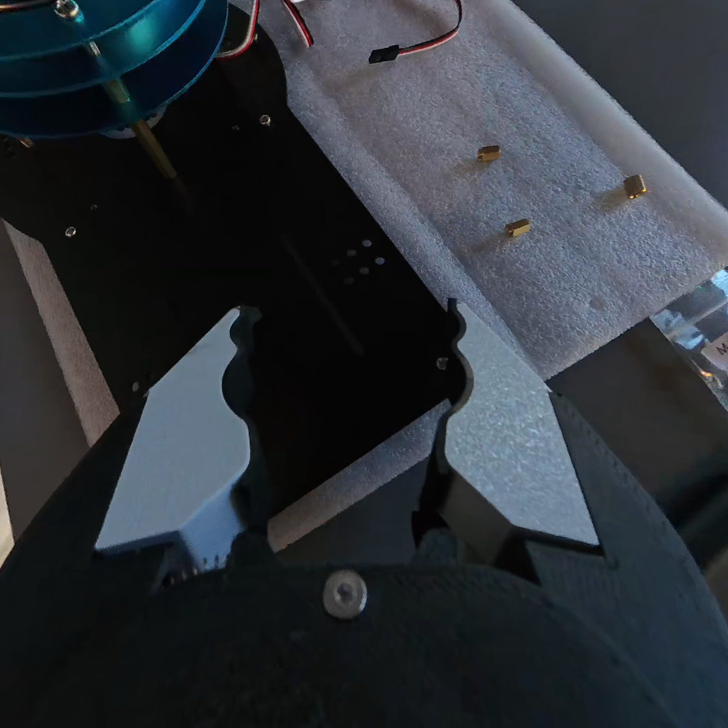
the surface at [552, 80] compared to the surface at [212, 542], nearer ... the surface at [212, 542]
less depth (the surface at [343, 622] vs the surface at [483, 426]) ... the surface at [343, 622]
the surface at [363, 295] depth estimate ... 15.3 cm
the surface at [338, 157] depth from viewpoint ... 16.8 cm
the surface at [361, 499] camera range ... 14.7 cm
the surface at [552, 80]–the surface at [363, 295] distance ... 14.7 cm
